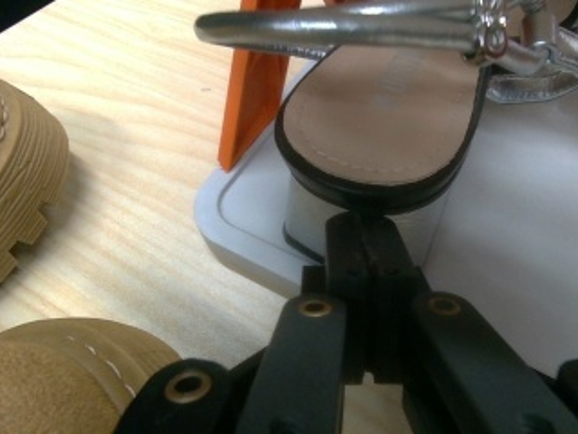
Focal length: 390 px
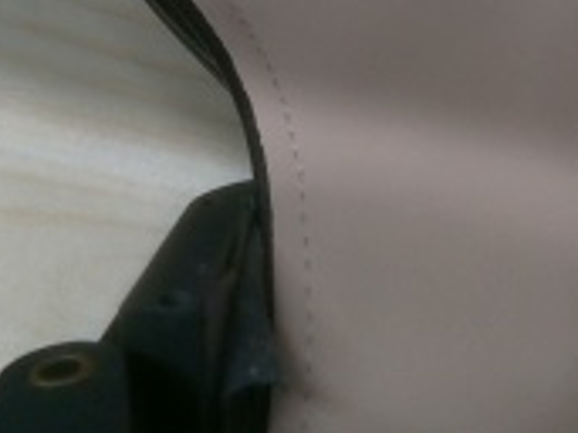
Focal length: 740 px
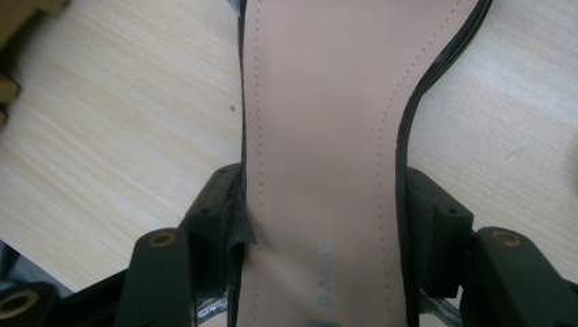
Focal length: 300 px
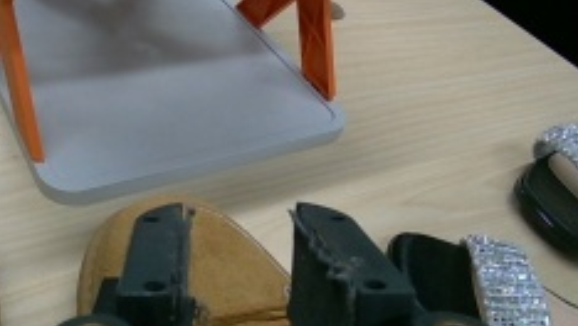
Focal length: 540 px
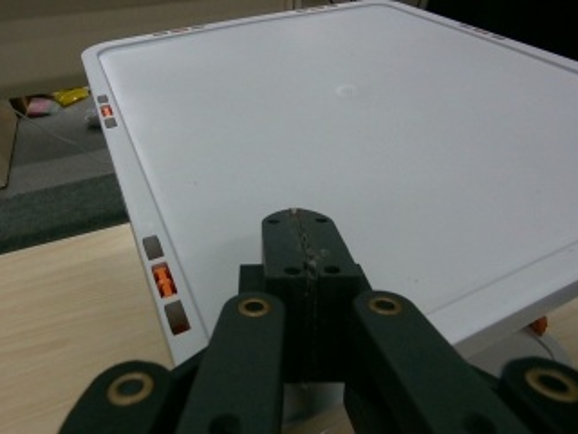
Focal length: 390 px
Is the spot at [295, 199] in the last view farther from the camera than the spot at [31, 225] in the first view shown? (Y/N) N.
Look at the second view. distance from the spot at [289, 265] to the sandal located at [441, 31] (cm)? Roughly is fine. Around 3 cm.
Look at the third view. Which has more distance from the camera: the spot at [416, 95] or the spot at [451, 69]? The spot at [451, 69].
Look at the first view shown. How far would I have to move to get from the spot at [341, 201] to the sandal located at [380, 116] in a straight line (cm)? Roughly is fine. Around 3 cm.
